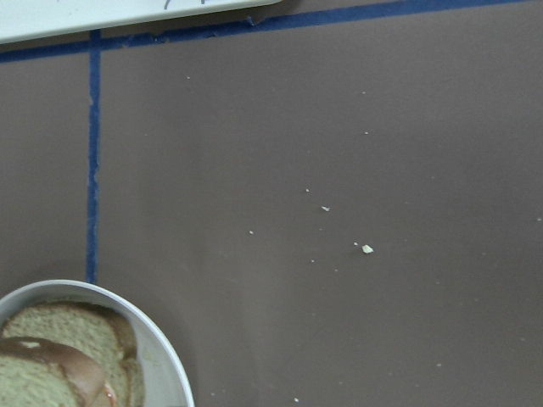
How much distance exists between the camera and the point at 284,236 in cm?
27.7

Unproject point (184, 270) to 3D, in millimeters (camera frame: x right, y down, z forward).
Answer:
(-65, 51, 292)

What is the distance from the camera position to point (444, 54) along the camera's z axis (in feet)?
0.844

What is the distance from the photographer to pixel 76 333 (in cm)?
27.9

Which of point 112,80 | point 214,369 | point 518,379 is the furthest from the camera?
point 112,80

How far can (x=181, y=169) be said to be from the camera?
0.294m

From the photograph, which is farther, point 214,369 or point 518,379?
point 214,369

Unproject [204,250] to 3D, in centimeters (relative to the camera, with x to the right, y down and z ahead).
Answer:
(-5.0, 3.6, 28.9)

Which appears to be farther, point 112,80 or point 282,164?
point 112,80

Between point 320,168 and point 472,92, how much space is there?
10.8 cm

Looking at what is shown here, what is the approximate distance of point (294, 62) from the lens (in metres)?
0.278

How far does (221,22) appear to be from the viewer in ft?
0.952

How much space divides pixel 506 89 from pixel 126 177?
0.892 feet

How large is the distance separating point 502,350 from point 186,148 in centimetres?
25.3

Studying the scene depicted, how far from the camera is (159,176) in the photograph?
0.977 ft

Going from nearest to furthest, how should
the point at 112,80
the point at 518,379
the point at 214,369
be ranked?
the point at 518,379
the point at 214,369
the point at 112,80

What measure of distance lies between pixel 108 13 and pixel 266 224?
0.206 metres

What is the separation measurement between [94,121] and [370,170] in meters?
0.216

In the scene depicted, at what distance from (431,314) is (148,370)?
20.4 cm

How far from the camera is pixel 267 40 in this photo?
11.12 inches

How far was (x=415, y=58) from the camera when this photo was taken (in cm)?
26.1

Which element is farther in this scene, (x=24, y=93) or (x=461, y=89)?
(x=24, y=93)

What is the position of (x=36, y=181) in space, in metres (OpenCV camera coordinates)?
(-0.193, -0.017, 0.321)
